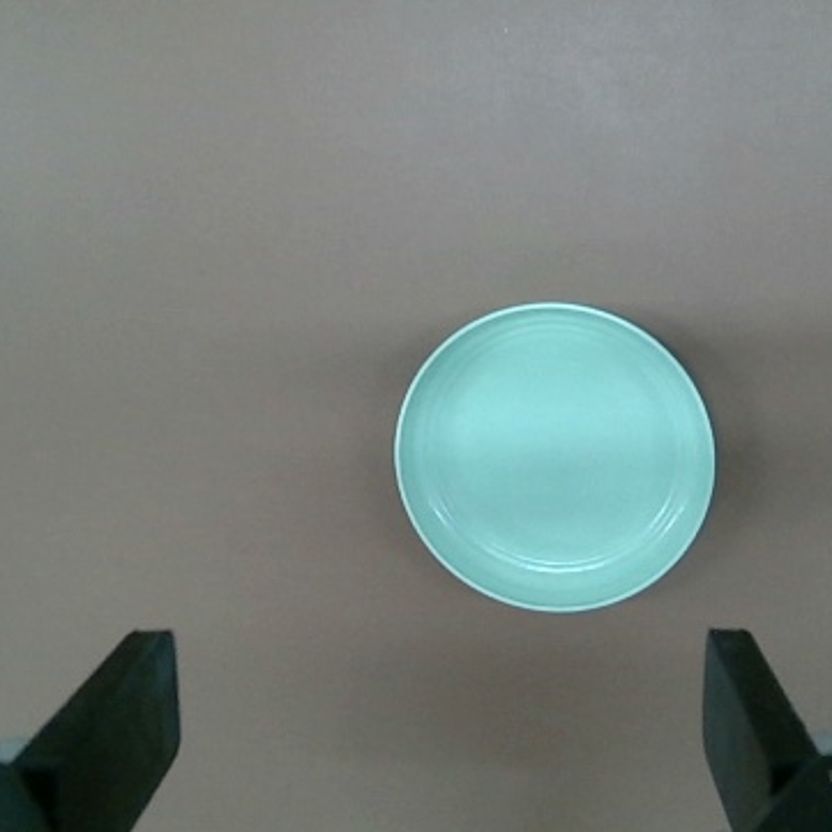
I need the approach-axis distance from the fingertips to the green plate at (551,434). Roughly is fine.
About 0.40 m
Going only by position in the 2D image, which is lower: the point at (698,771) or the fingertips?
The point at (698,771)
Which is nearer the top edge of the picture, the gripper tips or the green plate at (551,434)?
The green plate at (551,434)
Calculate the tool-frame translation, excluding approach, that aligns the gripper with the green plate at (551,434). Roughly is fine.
0.04 m to the right and 0.05 m down
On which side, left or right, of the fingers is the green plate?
Right
